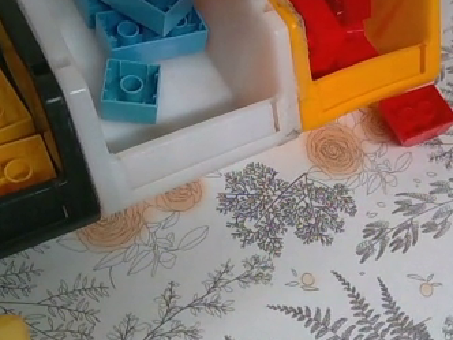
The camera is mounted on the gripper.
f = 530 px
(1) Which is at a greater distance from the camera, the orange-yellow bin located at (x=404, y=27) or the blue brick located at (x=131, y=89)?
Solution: orange-yellow bin
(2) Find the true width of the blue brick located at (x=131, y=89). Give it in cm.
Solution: 3.1
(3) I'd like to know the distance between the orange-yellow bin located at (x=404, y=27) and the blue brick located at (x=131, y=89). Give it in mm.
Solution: 189
